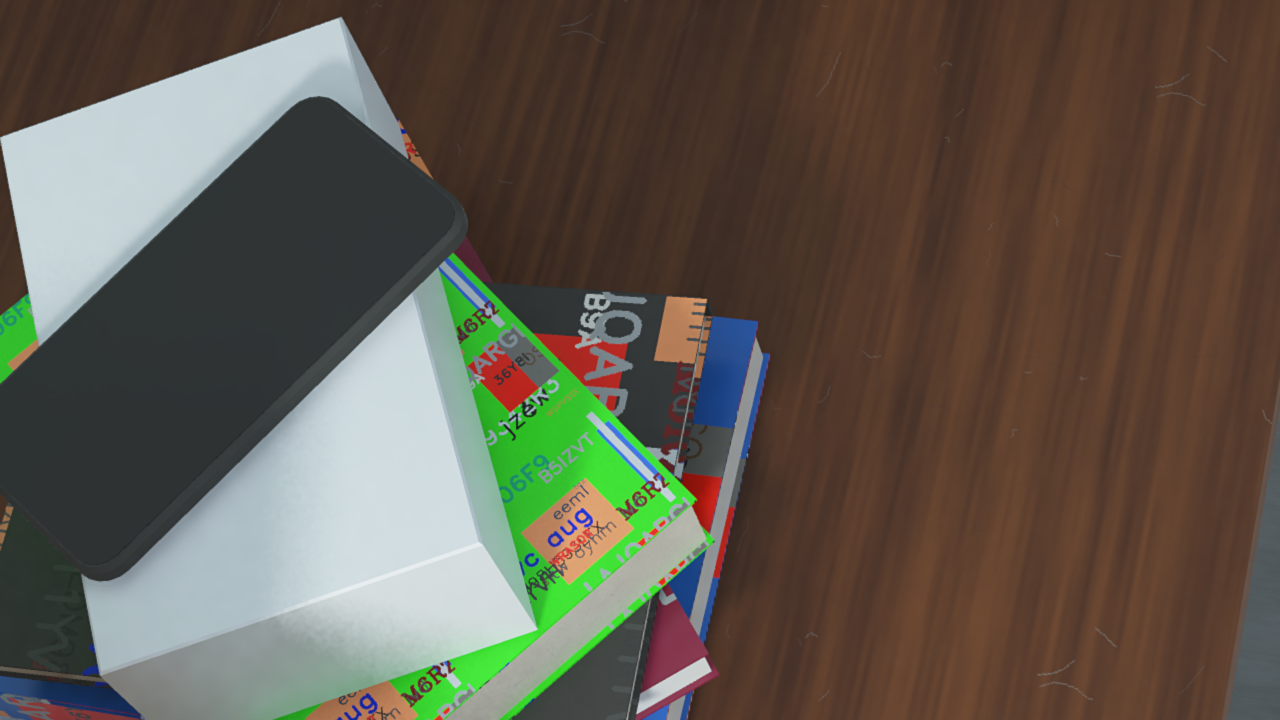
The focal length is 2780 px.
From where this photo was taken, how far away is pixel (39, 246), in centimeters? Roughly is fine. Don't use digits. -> Eighty centimetres
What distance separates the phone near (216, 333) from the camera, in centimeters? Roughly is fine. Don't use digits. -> Seventy-seven centimetres
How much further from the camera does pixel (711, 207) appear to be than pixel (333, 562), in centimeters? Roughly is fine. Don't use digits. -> Twenty centimetres
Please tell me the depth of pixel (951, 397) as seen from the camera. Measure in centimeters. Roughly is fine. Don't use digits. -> Eighty-nine centimetres
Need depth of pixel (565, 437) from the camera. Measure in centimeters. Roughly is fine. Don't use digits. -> Eighty-one centimetres
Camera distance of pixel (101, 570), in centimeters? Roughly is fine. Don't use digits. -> Seventy-four centimetres
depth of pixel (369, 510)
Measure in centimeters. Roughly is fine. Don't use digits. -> Seventy-four centimetres
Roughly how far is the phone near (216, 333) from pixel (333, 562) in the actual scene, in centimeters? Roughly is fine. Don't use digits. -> Eight centimetres
